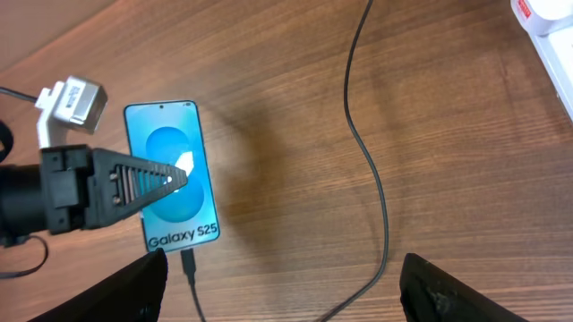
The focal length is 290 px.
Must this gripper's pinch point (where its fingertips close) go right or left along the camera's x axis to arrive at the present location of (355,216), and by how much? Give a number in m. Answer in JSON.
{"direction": "right", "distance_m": 0.078}

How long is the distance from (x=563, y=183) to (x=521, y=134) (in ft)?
0.17

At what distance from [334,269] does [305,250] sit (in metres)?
0.04

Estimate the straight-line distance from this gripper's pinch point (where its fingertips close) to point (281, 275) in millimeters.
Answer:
264

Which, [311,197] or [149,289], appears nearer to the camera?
[149,289]

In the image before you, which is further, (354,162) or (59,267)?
(59,267)

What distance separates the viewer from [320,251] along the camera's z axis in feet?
1.06

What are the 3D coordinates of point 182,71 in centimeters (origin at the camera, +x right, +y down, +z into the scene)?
(-14.6, -12.9, 41.8)

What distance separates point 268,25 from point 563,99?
316 millimetres

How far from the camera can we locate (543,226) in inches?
10.04

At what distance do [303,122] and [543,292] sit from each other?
27.6 centimetres

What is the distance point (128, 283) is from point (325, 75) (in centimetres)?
30.9

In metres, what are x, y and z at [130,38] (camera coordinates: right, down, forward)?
(-0.246, -0.194, 0.461)

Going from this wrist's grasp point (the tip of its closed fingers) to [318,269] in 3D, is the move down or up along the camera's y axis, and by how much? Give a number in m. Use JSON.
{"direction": "down", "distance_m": 0.088}

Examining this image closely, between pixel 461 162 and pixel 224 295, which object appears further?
pixel 224 295

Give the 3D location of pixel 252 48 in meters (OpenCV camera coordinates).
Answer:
(-0.041, -0.145, 0.378)

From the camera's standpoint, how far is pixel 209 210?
0.941 ft

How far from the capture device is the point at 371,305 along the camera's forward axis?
0.30 metres

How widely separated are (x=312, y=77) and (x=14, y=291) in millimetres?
640

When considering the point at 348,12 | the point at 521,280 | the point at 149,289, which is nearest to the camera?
the point at 149,289

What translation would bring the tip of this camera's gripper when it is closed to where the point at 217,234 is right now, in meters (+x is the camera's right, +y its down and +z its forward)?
(-0.066, 0.039, 0.192)

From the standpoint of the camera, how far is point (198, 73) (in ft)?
1.33

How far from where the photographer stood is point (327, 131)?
33.3 centimetres

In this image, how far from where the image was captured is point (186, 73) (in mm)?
414

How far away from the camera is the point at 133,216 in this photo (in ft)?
1.40

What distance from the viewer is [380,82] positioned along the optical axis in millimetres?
316

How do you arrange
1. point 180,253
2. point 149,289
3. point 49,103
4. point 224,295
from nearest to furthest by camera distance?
point 149,289 < point 49,103 < point 224,295 < point 180,253
